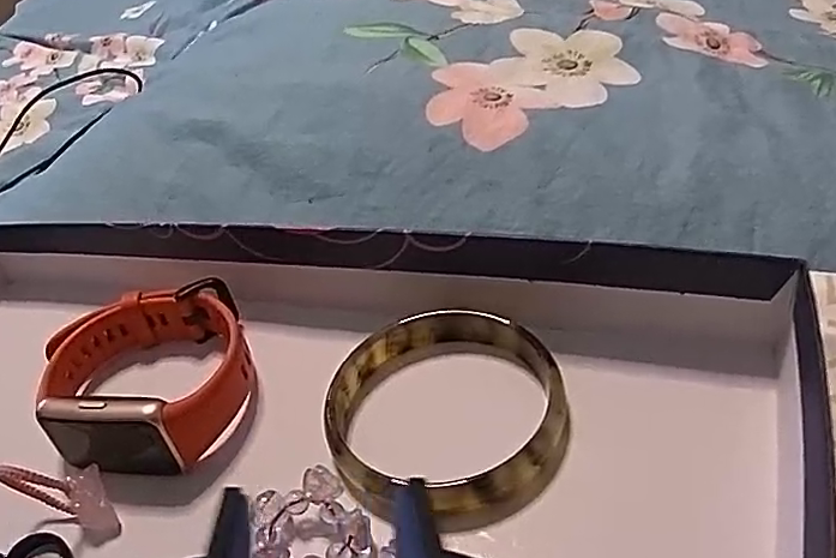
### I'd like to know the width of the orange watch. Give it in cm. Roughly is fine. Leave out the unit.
6

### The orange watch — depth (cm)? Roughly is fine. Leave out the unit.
19

